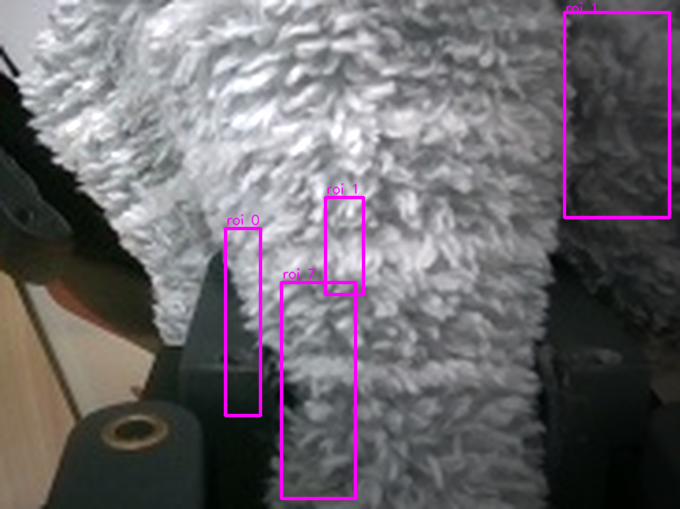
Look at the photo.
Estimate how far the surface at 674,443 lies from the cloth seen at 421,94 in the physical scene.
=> Estimated: 3.8 cm.
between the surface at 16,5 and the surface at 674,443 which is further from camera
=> Farther: the surface at 16,5
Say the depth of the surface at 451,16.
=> Roughly 7.5 cm from the viewpoint.
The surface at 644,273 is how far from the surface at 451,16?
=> 3.5 cm
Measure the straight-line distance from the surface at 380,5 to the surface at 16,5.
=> It comes to 10.6 cm.
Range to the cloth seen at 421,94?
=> Its depth is about 7.7 cm.
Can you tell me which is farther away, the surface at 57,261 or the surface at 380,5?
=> The surface at 57,261 is the farther one.
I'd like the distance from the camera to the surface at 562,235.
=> I'd say 9.2 cm.
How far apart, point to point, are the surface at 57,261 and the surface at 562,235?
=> Best guess: 12.7 cm.
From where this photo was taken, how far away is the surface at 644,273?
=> The camera is 8.7 cm from the surface at 644,273.
